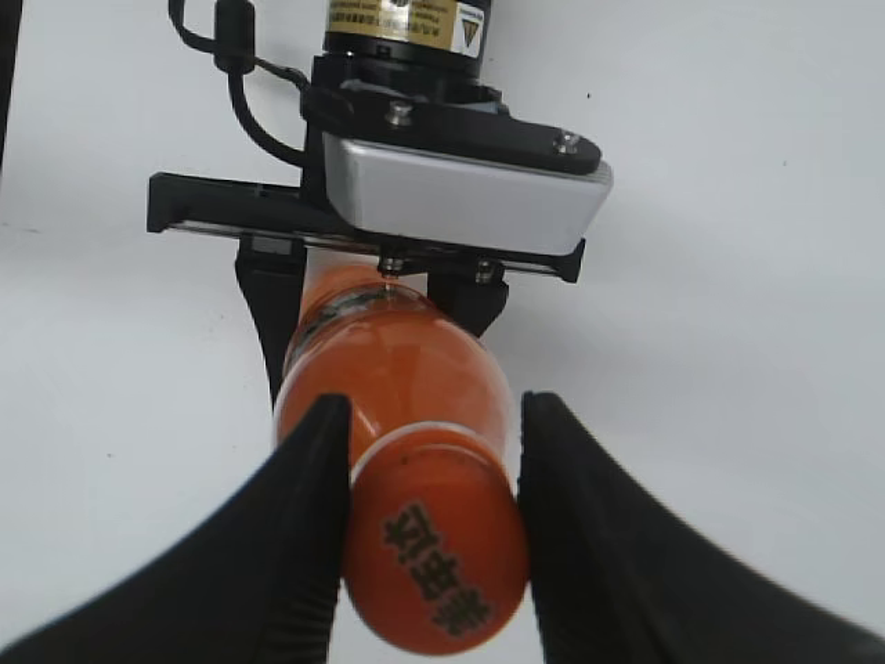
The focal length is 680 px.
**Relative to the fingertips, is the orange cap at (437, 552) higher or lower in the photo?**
lower

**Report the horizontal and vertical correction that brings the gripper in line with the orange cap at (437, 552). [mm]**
1 left, 5 down

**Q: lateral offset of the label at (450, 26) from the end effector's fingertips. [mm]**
7 right

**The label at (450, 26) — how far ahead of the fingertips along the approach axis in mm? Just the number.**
141

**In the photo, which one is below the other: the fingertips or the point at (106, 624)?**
the point at (106, 624)

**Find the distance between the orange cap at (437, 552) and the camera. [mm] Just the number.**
106

